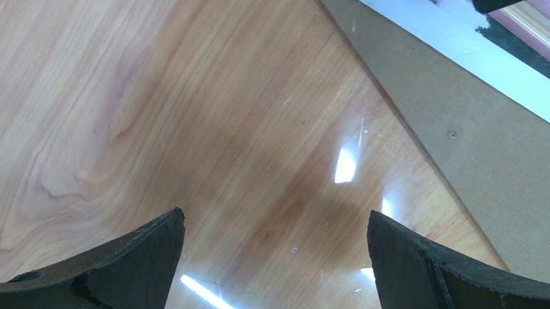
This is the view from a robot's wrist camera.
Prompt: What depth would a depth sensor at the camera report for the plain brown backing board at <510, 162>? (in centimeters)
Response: 15.5

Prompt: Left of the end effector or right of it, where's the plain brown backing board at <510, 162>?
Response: right

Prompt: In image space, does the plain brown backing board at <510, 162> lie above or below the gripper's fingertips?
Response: above

